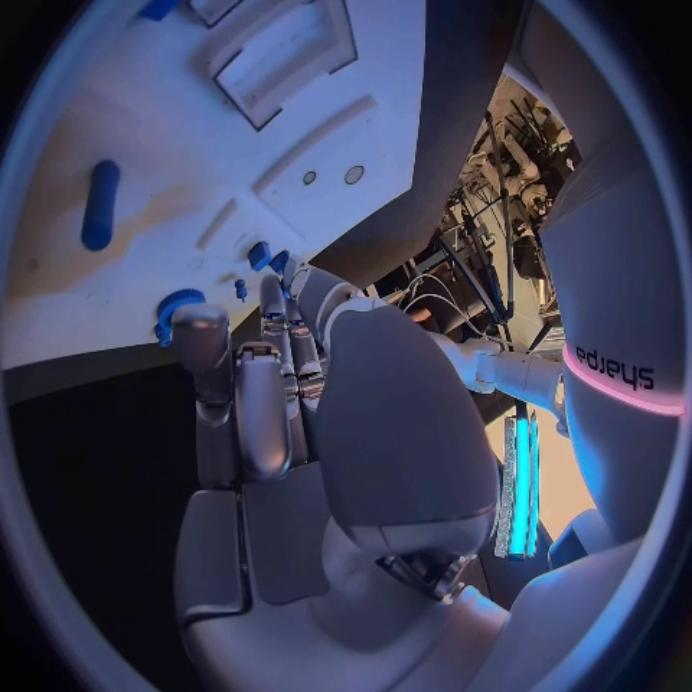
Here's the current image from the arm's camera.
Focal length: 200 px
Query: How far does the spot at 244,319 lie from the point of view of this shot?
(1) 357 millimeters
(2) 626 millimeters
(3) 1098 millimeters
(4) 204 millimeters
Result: (1) 357 millimeters
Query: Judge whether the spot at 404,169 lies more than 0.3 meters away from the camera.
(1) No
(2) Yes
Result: (1) No
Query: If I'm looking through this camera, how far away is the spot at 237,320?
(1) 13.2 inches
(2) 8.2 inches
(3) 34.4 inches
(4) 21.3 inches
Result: (1) 13.2 inches
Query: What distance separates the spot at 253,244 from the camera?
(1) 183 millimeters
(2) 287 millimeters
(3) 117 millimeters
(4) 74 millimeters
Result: (1) 183 millimeters
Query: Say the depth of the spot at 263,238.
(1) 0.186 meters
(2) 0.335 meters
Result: (1) 0.186 meters
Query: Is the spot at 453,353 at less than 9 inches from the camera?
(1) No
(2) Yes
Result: (1) No
